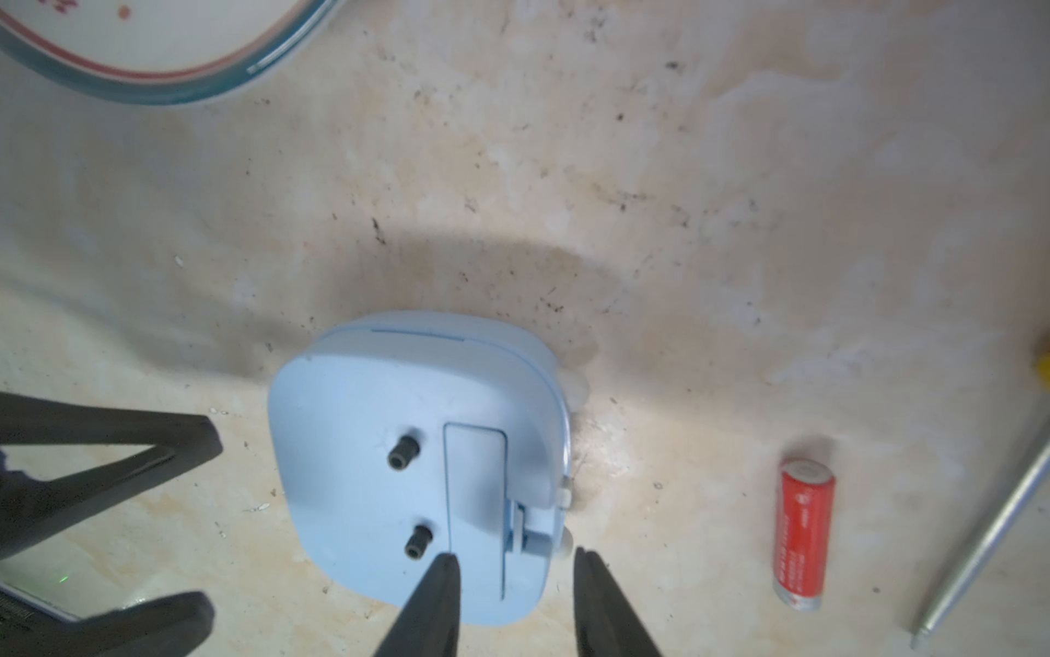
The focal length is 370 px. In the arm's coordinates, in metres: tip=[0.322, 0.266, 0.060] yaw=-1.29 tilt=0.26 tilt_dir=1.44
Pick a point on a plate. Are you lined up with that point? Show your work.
Plate: at (133, 51)
Where the gripper would land: (527, 534)
Offset right in the picture ≈ -0.118 m
Offset up in the picture ≈ 0.116 m
Picture right, in the arm's axes = (cos(yaw), sin(yaw)) = (cos(-1.29), sin(-1.29)) = (0.277, -0.961)
Picture up, in the arm's axes = (-sin(yaw), cos(yaw)) = (0.961, 0.277)
Move = offset right · picture right + offset up · picture up = -0.118 · (0.277, -0.961) + 0.116 · (0.961, 0.277) = (0.079, 0.146) m
Target = tip + move = (0.322, 0.266) + (0.079, 0.146) = (0.401, 0.412) m
Length of the move = √(0.079² + 0.146²) = 0.166 m
Lined up (within 0.02 m)? 0.166 ≥ 0.02, so no
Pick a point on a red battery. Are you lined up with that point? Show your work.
Red battery: at (807, 480)
Where the gripper would land: (527, 534)
Offset right in the picture ≈ 0.079 m
Offset up in the picture ≈ 0.008 m
Picture right, in the arm's axes = (cos(yaw), sin(yaw)) = (cos(-1.29), sin(-1.29)) = (0.277, -0.961)
Picture up, in the arm's axes = (-sin(yaw), cos(yaw)) = (0.961, 0.277)
Move = offset right · picture right + offset up · picture up = 0.079 · (0.277, -0.961) + 0.008 · (0.961, 0.277) = (0.030, -0.074) m
Target = tip + move = (0.322, 0.266) + (0.030, -0.074) = (0.352, 0.192) m
Length of the move = √(0.030² + (-0.074)²) = 0.080 m
Lined up (within 0.02 m)? 0.080 ≥ 0.02, so no
